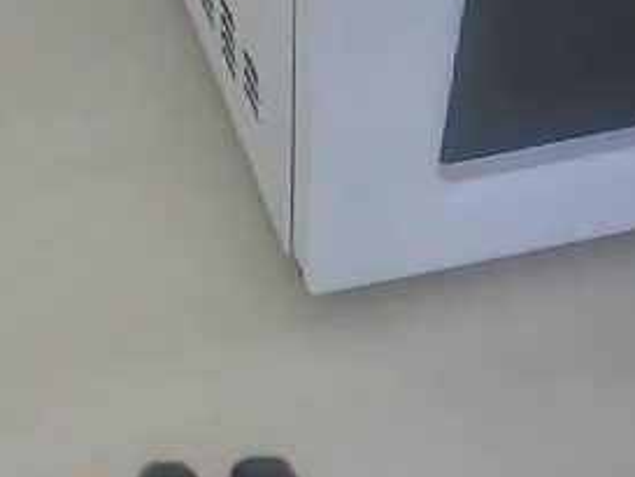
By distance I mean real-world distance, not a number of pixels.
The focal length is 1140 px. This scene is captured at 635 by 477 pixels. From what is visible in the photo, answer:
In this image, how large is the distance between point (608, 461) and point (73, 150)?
0.948 feet

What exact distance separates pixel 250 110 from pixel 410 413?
0.155 meters

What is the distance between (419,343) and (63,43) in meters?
0.264

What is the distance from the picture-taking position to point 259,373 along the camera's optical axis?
48.4 cm

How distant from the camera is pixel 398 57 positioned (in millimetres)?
409

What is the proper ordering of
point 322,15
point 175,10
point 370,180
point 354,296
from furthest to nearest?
point 175,10 → point 354,296 → point 370,180 → point 322,15

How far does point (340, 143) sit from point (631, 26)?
11.3cm

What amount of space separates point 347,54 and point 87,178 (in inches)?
7.80

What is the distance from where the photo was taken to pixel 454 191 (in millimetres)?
474

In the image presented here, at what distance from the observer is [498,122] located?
0.450m

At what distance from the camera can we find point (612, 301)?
20.30 inches

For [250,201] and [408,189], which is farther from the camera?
[250,201]

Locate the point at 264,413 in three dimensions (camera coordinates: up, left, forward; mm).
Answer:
(-72, 22, 471)

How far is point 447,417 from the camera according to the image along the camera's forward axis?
47.4 cm

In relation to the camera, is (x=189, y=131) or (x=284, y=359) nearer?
(x=284, y=359)

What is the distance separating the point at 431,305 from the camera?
510 millimetres

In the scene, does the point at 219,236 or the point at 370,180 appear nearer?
the point at 370,180

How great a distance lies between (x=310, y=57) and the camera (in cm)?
40.6

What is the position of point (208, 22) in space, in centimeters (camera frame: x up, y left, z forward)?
(10.7, 5.4, 56.7)

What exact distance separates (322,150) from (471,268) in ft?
0.404

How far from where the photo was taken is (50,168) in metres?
0.556

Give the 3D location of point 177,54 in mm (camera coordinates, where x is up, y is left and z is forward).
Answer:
(98, 75, 612)

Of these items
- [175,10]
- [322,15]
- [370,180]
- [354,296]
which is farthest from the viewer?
[175,10]
